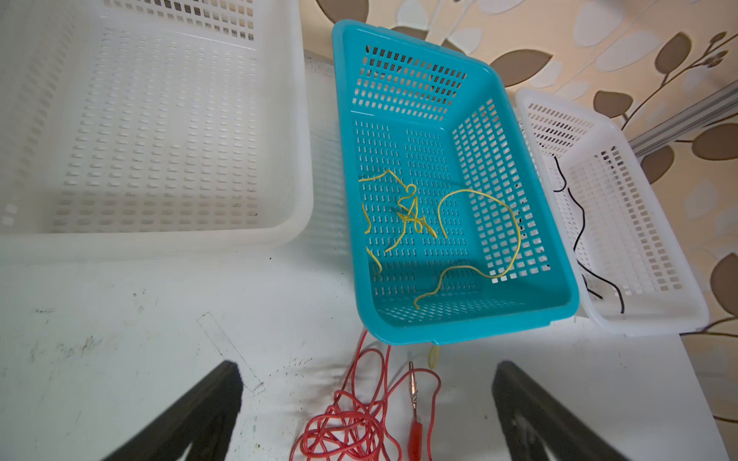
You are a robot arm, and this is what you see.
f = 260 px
The estimated depth of the blue basket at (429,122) from the camera is 44 centimetres.
The left/right gap between the gripper fingers and the blue basket measures 11 centimetres right.
